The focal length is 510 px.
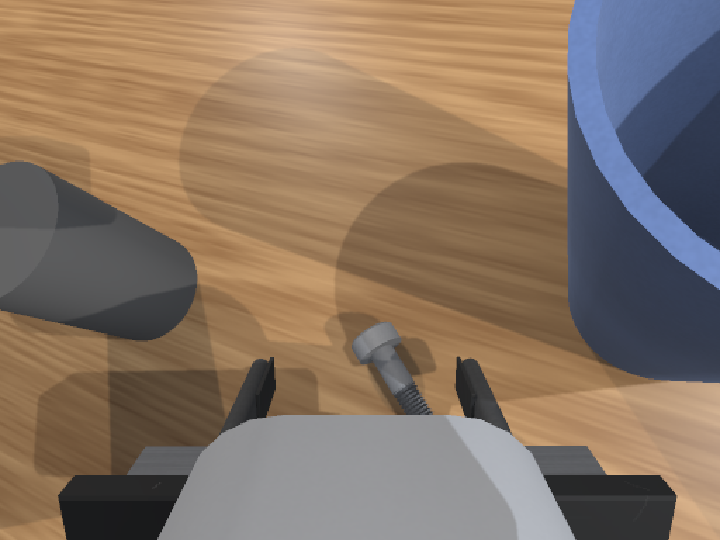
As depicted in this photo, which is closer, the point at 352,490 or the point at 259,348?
the point at 352,490

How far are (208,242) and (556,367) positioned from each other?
0.134m

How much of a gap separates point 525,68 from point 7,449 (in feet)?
0.803

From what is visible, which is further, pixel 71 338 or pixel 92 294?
pixel 71 338

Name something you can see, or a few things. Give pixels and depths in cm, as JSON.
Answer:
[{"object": "cylinder", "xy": [86, 260], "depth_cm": 14.7}, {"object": "bolt", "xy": [390, 366], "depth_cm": 15.6}]

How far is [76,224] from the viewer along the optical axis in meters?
0.143

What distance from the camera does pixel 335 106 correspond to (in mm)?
203

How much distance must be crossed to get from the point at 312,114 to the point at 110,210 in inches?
3.37

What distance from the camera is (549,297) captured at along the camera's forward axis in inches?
6.28

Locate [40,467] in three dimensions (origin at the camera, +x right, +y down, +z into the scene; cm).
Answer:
(-12.1, 7.5, 19.3)

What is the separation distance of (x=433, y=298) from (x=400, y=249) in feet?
0.070

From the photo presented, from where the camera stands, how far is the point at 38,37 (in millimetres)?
268

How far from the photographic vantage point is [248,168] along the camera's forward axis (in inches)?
8.11

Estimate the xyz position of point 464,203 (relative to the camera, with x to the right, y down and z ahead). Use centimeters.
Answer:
(3.6, -2.3, 17.6)

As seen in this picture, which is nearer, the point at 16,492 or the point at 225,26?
the point at 16,492

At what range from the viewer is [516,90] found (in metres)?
0.183

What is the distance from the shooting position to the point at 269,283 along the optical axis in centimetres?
18.8

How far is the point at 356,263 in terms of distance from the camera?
0.594 feet
